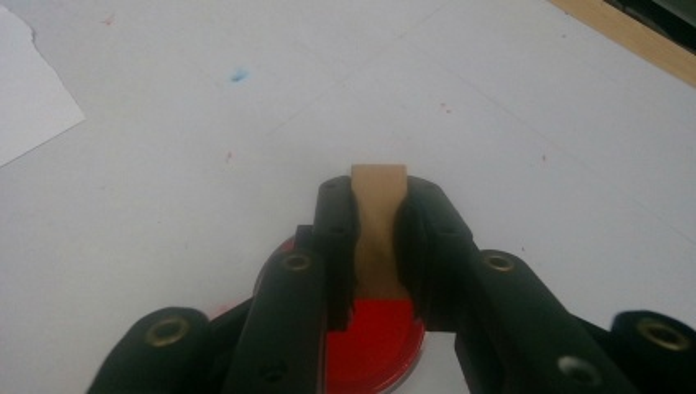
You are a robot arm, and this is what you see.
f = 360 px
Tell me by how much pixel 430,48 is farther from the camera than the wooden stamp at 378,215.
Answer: around 172 mm
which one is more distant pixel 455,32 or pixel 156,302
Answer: pixel 455,32
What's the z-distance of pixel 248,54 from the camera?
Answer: around 237 mm
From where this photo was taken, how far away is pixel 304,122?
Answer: around 219 mm
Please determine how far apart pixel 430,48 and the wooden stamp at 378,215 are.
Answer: around 215 mm
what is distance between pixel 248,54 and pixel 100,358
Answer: around 189 mm
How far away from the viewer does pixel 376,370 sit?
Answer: around 149 mm
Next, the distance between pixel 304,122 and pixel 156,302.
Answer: around 126 mm
